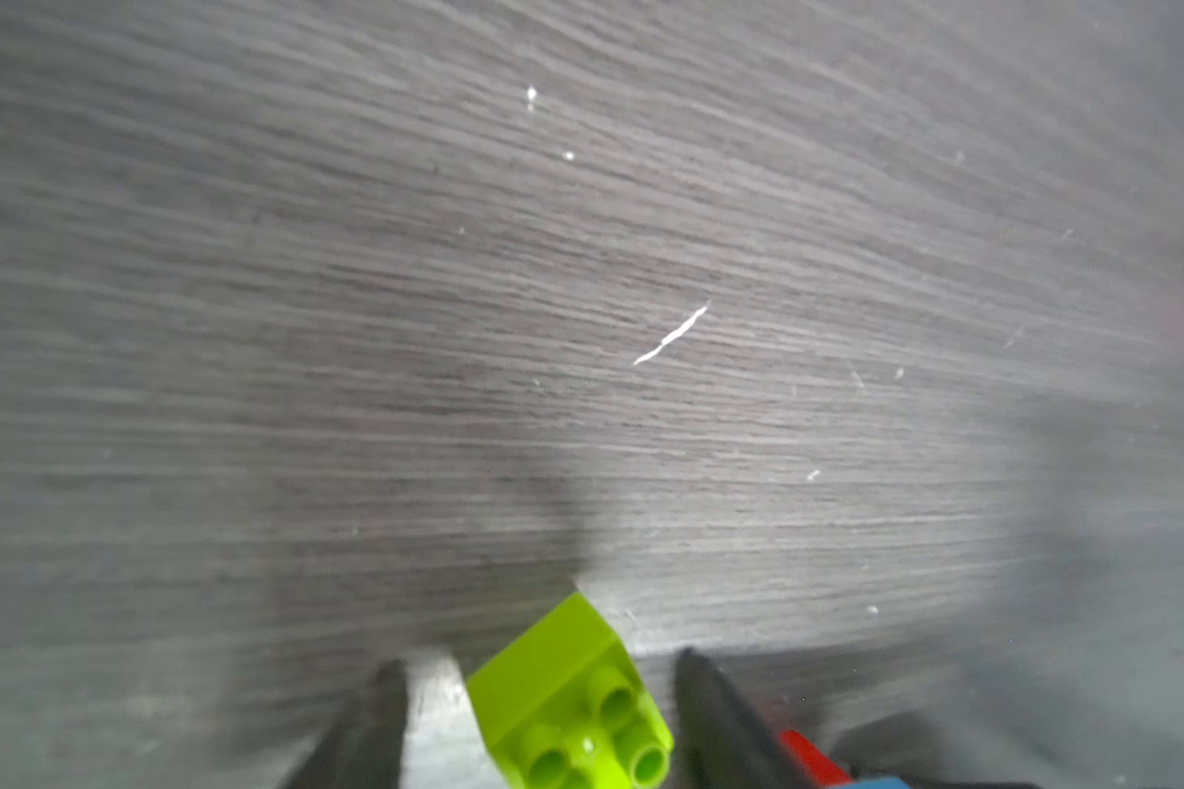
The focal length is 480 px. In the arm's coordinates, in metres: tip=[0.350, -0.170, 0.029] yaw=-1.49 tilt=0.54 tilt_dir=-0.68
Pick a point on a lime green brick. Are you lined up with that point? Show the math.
Lime green brick: at (570, 739)
Going straight down, the gripper lands at: (514, 653)
Gap right in the image ≈ 0.004 m
Gap up in the image ≈ -0.007 m
Image right, in the arm's axes = (cos(yaw), sin(yaw)) = (cos(-1.49), sin(-1.49)) = (0.081, -0.997)
Image up, in the arm's axes = (-sin(yaw), cos(yaw)) = (0.997, 0.081)
Move = gap right · image right + gap up · image up = 0.004 · (0.081, -0.997) + (-0.007) · (0.997, 0.081) = (-0.007, -0.005) m
Goal = tip + move = (0.350, -0.170) + (-0.007, -0.005) = (0.343, -0.175) m
Distance to move = √((-0.007)² + (-0.005)²) = 0.009 m
Lined up (within 0.02 m)? 0.009 < 0.02, so yes
